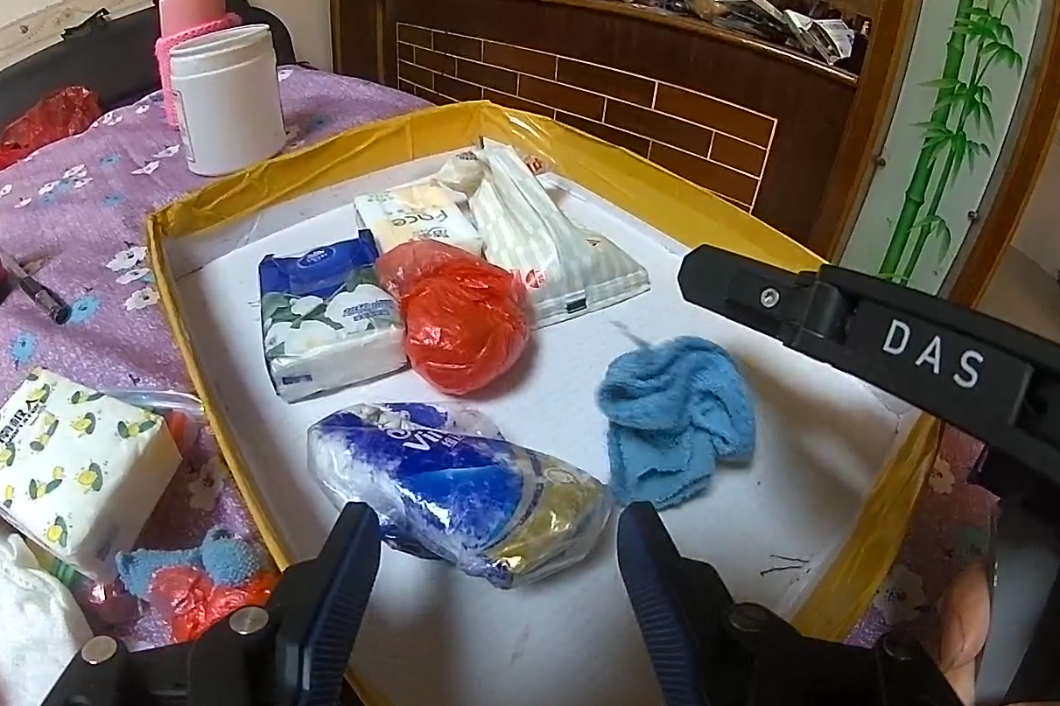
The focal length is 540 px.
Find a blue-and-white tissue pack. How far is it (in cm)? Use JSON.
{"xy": [459, 493], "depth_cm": 13.2}
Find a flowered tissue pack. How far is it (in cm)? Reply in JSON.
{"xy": [327, 327], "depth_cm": 18.9}
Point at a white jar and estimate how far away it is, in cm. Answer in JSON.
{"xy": [231, 100], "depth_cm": 31.9}
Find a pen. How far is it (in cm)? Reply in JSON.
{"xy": [38, 297], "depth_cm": 23.3}
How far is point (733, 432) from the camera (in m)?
0.153
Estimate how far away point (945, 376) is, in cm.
6.5
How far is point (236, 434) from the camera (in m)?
0.185
